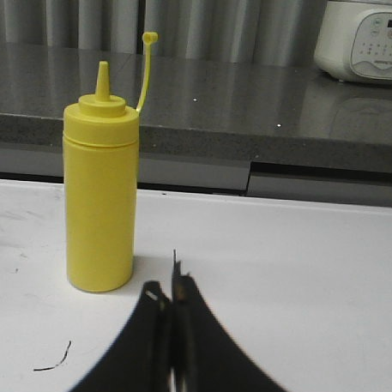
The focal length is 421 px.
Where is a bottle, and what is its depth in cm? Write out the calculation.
Position in the image: (100, 207)
Endpoints: (62, 156), (138, 164)
Apparent span = sqrt((138 - 62)**2 + (164 - 156)**2) = 76 px
True span ~ 6.3 cm
Depth = focal length * true span / apparent span = 421 * 6.3 / 76 = 34.9 cm
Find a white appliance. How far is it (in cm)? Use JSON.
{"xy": [375, 39], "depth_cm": 87.9}
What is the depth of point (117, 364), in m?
0.07
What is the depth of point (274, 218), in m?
0.55
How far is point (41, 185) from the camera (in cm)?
58.6
